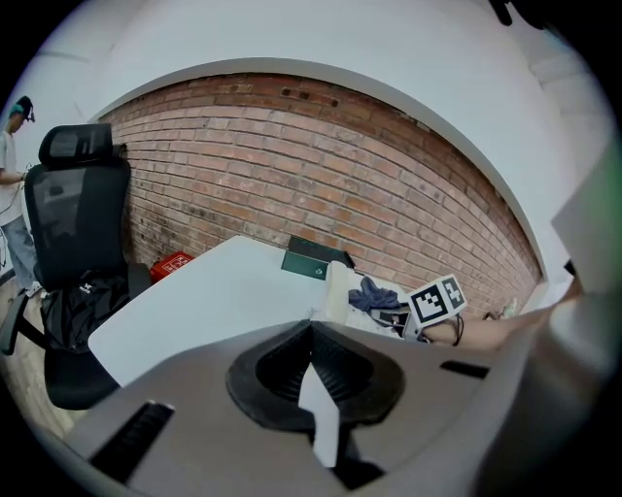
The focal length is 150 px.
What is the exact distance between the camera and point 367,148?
0.47 meters

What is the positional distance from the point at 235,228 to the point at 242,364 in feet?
2.15

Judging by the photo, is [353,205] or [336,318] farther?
[353,205]

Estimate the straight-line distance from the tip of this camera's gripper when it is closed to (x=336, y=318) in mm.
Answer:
220

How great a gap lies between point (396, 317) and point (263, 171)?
2.072ft

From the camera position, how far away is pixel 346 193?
21.14 inches

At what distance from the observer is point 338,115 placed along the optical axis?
43.6 cm

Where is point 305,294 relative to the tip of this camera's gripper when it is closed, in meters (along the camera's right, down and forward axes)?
(-0.023, 0.080, 0.301)

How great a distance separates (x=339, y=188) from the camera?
53.3 cm

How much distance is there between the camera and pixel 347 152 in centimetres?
48.5

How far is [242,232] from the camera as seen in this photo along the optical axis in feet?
2.03

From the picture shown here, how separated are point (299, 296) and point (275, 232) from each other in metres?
0.32

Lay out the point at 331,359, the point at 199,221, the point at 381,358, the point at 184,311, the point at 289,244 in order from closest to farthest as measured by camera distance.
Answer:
the point at 381,358
the point at 331,359
the point at 184,311
the point at 289,244
the point at 199,221

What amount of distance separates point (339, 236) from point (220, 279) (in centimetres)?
45.5

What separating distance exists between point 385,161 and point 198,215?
85.8 cm

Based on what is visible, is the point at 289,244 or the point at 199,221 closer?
the point at 289,244

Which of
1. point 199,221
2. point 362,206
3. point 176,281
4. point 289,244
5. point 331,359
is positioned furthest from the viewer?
point 199,221

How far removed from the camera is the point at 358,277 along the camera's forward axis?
444 millimetres

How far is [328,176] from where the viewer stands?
20.45 inches

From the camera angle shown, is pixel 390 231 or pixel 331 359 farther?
pixel 390 231

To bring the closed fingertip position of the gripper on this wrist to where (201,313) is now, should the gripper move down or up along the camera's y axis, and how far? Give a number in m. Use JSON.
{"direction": "down", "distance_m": 0.077}

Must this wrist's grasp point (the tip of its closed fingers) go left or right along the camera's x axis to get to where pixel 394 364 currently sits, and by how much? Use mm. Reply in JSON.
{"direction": "right", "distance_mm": 29}

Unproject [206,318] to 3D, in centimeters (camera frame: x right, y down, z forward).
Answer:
(-20.3, 13.8, 23.5)

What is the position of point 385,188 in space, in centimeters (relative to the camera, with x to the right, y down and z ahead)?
(29.3, -23.5, 51.8)

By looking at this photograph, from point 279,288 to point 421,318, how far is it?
13.30 inches

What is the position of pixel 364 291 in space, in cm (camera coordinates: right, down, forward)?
(14.0, 11.2, 35.7)

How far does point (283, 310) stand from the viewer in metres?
0.33
